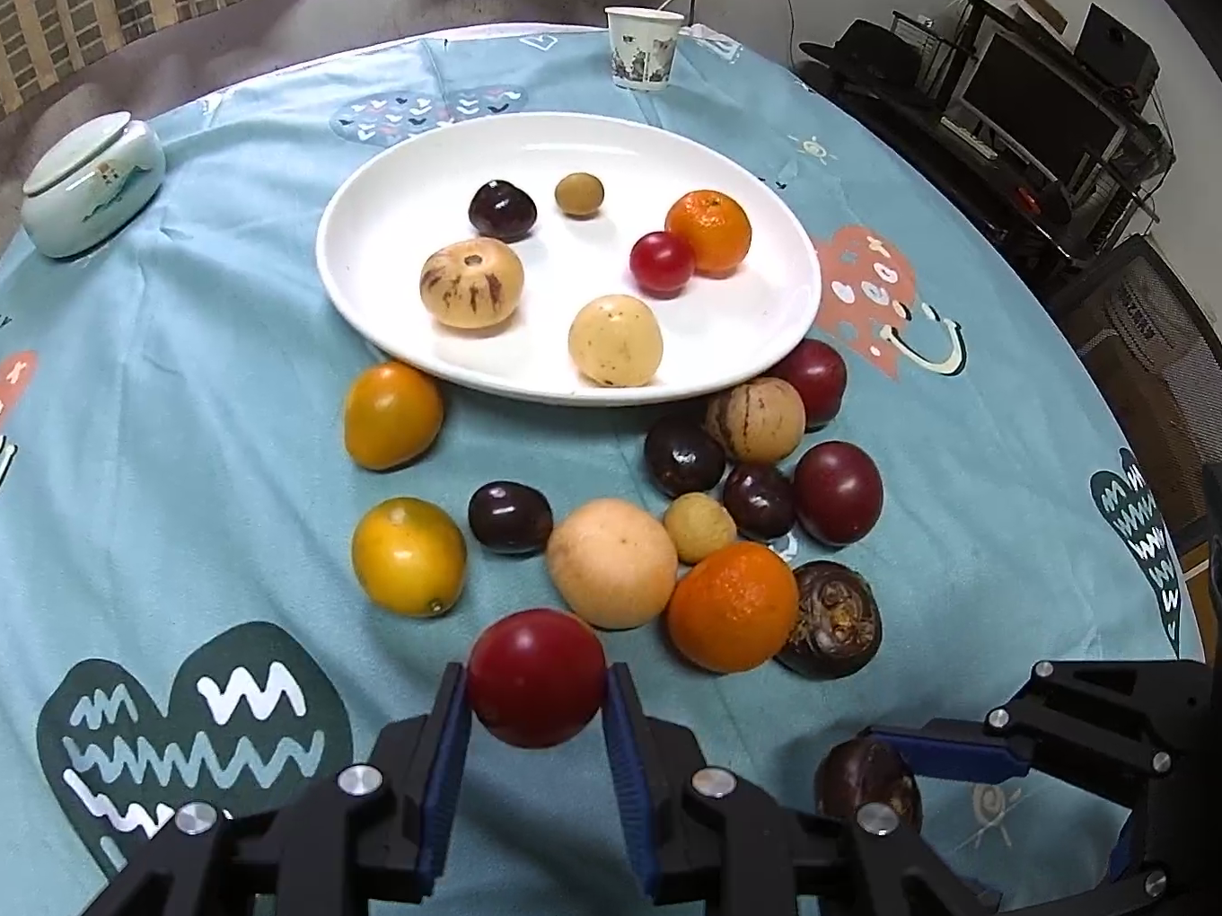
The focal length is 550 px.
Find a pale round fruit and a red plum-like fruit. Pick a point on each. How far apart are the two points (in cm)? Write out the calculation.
Pale round fruit: at (609, 563), depth ≈ 17.4 cm
Red plum-like fruit: at (536, 675), depth ≈ 10.7 cm
Offset across the image ≈ 3.0 cm
Depth offset = 17.4 − 10.7 = 6.7 cm
Straight-line distance = √(offset across the image² + depth offset²) = √(3.0² + 6.7²) = 7.3 cm
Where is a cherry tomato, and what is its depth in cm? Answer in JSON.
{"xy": [660, 262], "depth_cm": 23.1}
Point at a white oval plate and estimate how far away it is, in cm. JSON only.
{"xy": [786, 325], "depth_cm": 22.1}
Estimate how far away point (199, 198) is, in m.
0.30
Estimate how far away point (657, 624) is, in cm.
19.3
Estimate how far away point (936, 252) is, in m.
0.30
